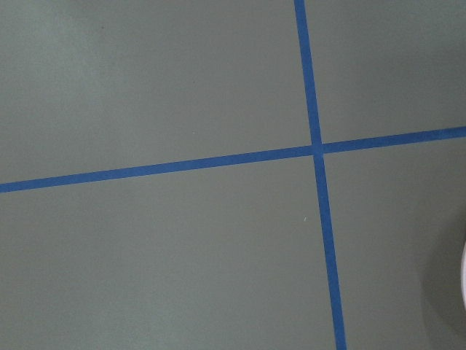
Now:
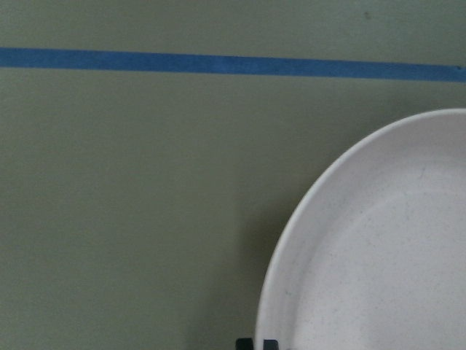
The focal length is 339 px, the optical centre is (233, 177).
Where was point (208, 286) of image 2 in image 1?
[449, 257]
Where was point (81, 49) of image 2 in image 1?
[366, 137]
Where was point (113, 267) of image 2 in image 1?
[396, 249]
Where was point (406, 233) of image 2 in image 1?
out of view
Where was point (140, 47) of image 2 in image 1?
[397, 131]
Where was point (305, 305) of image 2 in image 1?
out of view
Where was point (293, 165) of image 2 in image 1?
out of view
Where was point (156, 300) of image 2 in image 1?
[421, 266]
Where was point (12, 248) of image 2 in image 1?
[345, 242]
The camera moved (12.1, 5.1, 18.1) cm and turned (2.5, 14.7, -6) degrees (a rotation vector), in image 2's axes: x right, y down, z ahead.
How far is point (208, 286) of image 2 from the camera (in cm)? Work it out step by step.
Same point in image 1: (449, 257)
Lens distortion: small
Without the rotation = (449, 257) rotated by (-2.5, -14.7, 6) degrees = (335, 279)
Shift in x = 335 - 208 = 127 px
Pixels from centre = 335 - 233 = 102 px
Depth = (focal length * move right - pixels from centre * move ahead) / shift = (339 * 12.1 - 102 * 18.1) / 127 = (4101.9 - 1846.2) / 127 = 2255.7 / 127 = 17.8 cm
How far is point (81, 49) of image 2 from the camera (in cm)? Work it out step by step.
Same point in image 1: (366, 137)
Lens distortion: small
Without the rotation = (366, 137) rotated by (-2.5, -14.7, 6) degrees = (275, 163)
Shift in x = 275 - 81 = 194 px
Pixels from centre = 275 - 233 = 42 px
Depth = (focal length * move right - pixels from centre * move ahead) / shift = (339 * 12.1 - 42 * 18.1) / 194 = (4101.9 - 760.2) / 194 = 3341.7 / 194 = 17.2 cm
